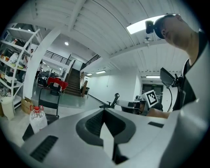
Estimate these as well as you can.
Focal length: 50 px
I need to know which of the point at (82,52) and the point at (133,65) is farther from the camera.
The point at (82,52).
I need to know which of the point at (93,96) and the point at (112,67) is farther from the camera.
The point at (93,96).
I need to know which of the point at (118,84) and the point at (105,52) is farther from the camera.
The point at (118,84).
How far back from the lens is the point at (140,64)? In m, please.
The point at (140,64) sits about 2.12 m away.
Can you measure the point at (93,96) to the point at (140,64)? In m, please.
It's about 4.37 m.
